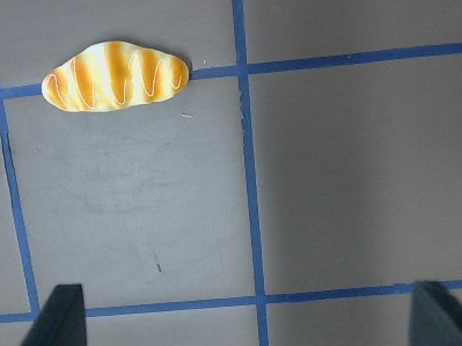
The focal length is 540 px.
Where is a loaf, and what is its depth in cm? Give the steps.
Location: (116, 78)
Opposite edges: (42, 87), (186, 63)
Apparent size = √((186 - 42)² + (87 - 63)²) = 146 px
True size ≈ 13.6 cm
Distance = focal length × true size / apparent size = 540 × 13.6 / 146 = 50.3 cm
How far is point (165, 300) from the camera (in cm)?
57.0
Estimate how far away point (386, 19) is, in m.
0.496
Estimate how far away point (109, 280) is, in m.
0.567
